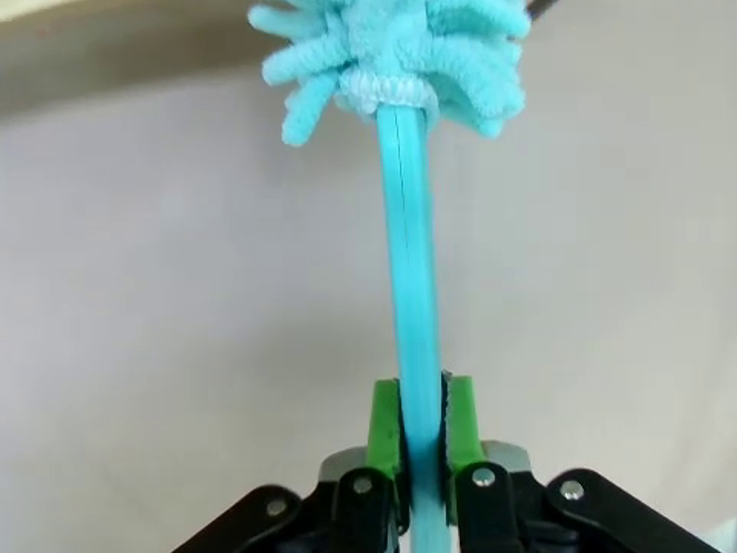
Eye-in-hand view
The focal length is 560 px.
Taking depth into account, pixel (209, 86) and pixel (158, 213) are 8 centimeters apart.
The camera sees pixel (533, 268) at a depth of 35 centimeters.
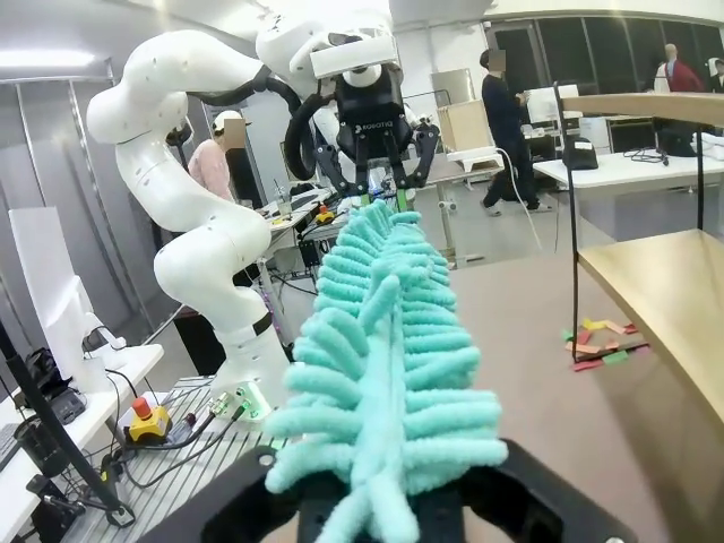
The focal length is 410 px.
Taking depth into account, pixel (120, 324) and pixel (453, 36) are 582 centimeters apart.
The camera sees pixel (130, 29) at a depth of 257 centimeters.
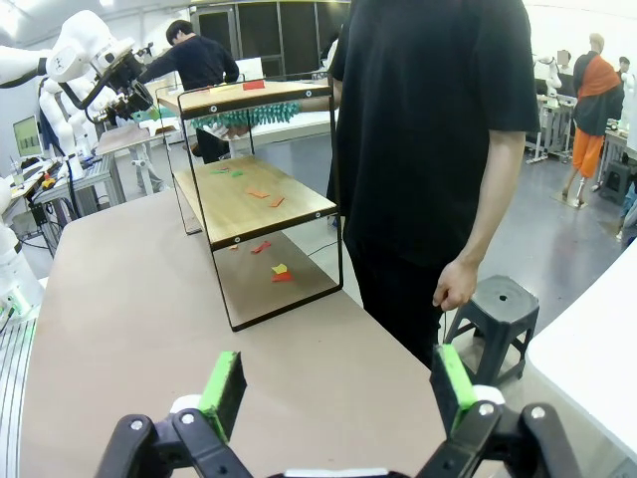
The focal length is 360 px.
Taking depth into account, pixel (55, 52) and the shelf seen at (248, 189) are 59 centimeters apart.
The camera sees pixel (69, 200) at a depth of 192 centimeters.
